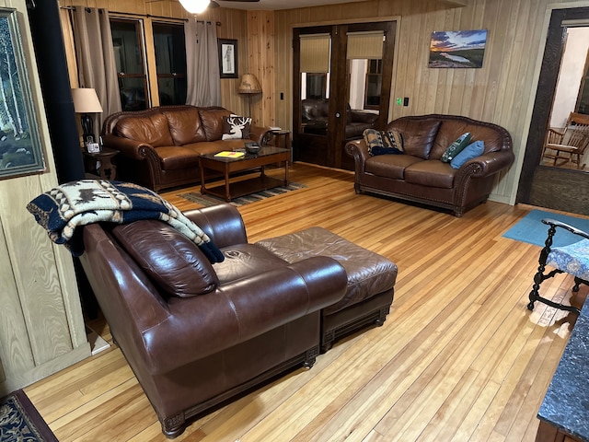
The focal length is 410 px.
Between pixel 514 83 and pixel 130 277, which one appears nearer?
pixel 130 277

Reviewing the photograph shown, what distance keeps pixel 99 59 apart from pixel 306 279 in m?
4.71

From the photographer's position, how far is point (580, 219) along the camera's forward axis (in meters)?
4.49

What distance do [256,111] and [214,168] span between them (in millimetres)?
2616

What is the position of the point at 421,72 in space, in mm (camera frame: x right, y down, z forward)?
(1691, -1987, 5434)

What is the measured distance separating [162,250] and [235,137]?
4762mm

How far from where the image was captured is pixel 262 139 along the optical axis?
598 cm

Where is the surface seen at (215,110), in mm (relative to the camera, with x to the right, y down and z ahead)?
(-1217, -1715, 6285)

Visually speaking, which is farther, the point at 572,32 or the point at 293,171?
the point at 293,171

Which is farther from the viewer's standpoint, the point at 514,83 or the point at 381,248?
the point at 514,83

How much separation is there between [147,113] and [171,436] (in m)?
4.80

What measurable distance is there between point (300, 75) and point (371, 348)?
212 inches

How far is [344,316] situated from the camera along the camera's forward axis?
225cm

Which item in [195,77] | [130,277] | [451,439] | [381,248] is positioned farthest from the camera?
[195,77]

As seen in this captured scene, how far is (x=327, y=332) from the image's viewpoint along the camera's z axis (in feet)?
7.25

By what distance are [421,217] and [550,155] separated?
74.2 inches

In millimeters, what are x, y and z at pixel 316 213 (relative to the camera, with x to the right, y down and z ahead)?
(244, -88, 4590)

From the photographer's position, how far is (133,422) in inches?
71.5

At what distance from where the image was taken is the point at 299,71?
6.70 m

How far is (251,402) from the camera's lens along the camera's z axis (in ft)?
6.32

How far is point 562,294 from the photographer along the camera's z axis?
2.94 m

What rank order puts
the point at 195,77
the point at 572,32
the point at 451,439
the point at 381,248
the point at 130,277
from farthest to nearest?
the point at 195,77 → the point at 572,32 → the point at 381,248 → the point at 451,439 → the point at 130,277

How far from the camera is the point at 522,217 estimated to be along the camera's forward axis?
4.59 meters
